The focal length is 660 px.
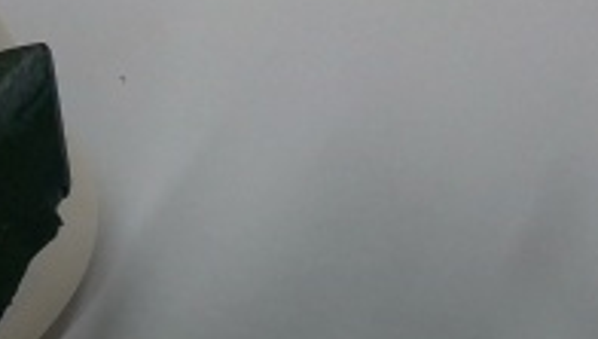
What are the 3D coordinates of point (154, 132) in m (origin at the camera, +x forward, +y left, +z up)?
(0.181, 0.039, 0.010)

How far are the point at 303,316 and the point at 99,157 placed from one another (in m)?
0.075

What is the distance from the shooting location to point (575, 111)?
15.9 cm

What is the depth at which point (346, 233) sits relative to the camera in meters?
0.151

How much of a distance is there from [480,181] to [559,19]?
0.059 meters

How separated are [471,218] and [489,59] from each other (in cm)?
4.9

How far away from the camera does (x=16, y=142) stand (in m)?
0.083

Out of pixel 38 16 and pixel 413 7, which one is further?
pixel 38 16

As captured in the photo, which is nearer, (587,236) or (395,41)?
(587,236)

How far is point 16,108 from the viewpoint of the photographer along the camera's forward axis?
84mm

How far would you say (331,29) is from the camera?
0.193 meters

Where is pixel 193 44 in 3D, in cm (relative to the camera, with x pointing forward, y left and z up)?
(20.0, 3.2, 3.8)

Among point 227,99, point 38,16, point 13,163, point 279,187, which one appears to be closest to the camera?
point 13,163

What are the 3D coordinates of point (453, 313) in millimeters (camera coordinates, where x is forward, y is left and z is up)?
(136, -31, -29)

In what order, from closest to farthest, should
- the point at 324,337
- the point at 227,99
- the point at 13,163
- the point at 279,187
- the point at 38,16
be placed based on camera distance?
the point at 13,163 < the point at 324,337 < the point at 279,187 < the point at 227,99 < the point at 38,16

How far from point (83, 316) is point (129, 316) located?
0.036 ft

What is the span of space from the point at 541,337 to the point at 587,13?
0.094m

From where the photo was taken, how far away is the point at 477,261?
14.1 centimetres

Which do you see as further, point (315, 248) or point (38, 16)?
point (38, 16)

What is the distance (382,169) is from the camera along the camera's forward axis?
160mm

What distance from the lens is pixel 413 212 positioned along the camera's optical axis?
151mm

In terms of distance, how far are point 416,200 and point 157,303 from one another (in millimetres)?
63

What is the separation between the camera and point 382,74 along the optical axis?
17.8 centimetres
